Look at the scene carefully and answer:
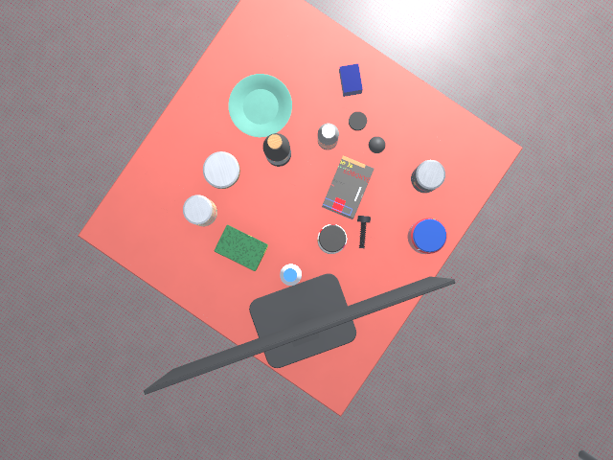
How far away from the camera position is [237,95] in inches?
89.56

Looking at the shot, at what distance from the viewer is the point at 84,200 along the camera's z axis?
3095 mm

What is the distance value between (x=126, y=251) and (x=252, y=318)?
1.097 feet

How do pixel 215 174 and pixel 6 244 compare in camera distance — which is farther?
pixel 6 244

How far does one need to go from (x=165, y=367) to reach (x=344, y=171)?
3.808ft

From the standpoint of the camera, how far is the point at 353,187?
2213 millimetres

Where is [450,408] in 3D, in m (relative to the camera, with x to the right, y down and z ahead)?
(0.455, 0.563, 3.062)

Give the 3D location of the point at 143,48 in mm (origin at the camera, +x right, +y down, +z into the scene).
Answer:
(-523, -581, 3111)

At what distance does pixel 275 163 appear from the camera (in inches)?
87.14

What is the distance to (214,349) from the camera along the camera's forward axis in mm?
3075

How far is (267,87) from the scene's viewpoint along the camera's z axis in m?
2.283

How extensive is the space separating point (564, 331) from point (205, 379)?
1146 millimetres

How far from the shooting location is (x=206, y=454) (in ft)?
10.049

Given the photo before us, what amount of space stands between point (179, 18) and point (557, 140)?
126.9 centimetres

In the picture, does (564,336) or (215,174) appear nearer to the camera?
(215,174)

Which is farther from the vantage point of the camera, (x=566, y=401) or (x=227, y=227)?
(x=566, y=401)

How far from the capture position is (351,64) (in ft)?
7.332
